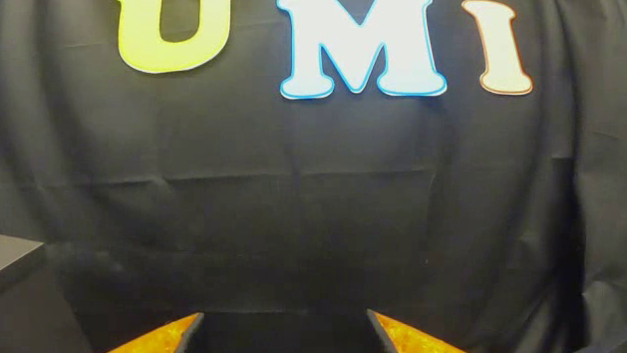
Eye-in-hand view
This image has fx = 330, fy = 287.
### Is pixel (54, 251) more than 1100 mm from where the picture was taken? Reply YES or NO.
NO

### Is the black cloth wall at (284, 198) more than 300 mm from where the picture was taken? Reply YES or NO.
YES

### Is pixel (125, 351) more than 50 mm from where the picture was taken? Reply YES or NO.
YES

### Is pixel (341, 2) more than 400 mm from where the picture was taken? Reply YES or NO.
YES

